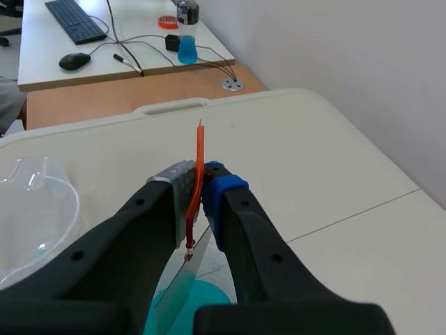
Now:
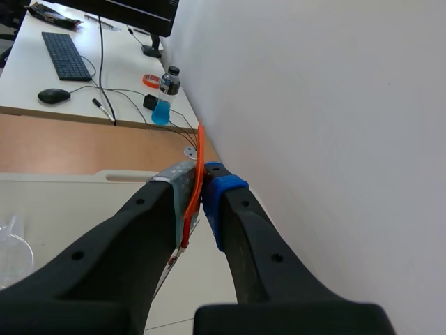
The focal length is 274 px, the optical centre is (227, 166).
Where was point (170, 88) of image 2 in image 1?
[189, 16]
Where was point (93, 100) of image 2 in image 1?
[114, 55]
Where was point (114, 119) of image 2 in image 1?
[141, 70]
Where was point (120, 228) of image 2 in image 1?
on the gripper
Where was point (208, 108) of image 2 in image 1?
[236, 32]
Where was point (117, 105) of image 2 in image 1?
[140, 54]
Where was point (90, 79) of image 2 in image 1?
[105, 36]
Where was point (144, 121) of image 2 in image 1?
[172, 64]
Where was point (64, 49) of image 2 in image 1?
[71, 13]
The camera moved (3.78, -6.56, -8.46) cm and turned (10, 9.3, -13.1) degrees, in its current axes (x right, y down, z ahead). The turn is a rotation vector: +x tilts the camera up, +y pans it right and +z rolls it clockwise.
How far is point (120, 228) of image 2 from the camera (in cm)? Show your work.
Match in image 1: it moves with the camera, so can't triangulate
Estimated depth ≈ 7.3 cm
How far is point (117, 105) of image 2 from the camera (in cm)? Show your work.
Match in image 1: (140, 54)
Lens distortion: small
Corrected for the turn = (140, 54) rotated by (-10, -9.3, 13.1) degrees = (118, 80)
Parallax in y = 80 - 105 = -25 px
Pixels from centre = 80 - 166 = -86 px
Depth = (focal length · move down - pixels from centre · move ahead) / parallax = (274 · (-6.56) - (-86) · (-8.46)) / (-25) = (-1797.44 - 727.56) / (-25) = -2525 / (-25) = 101.0 cm
